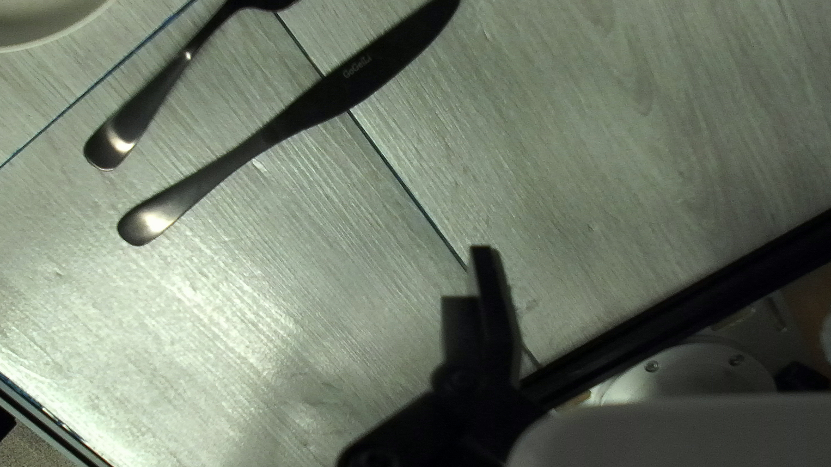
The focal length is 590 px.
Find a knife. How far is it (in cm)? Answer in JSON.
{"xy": [380, 61], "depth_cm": 31.7}
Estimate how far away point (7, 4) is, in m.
0.299
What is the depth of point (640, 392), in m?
0.397
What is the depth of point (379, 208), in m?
0.355
